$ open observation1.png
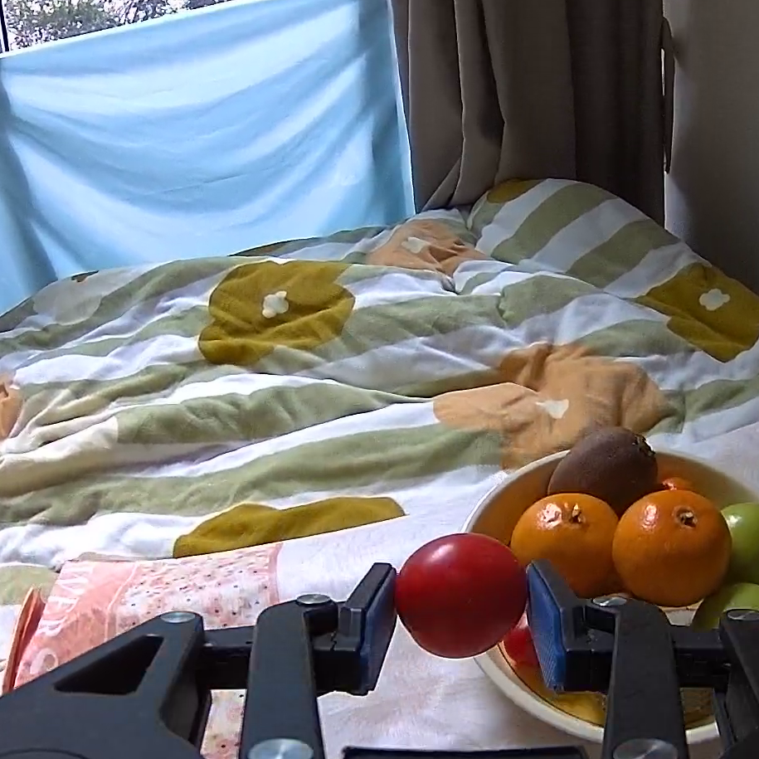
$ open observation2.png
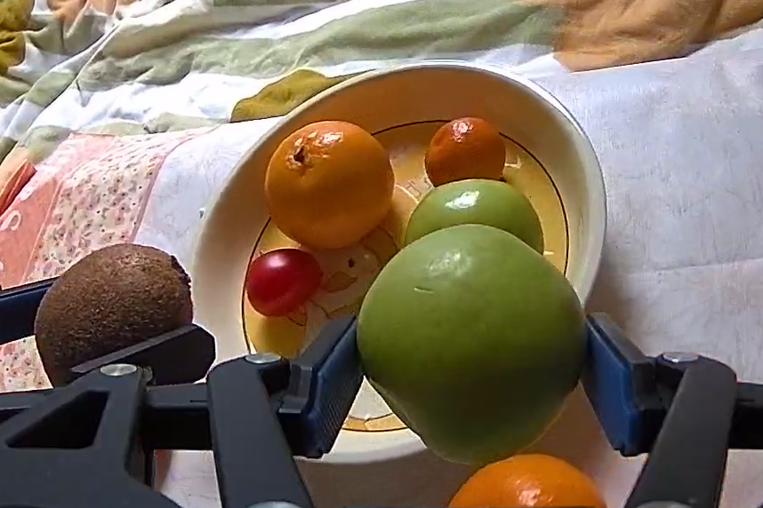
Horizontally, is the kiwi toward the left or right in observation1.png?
Right

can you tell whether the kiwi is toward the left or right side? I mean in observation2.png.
Left

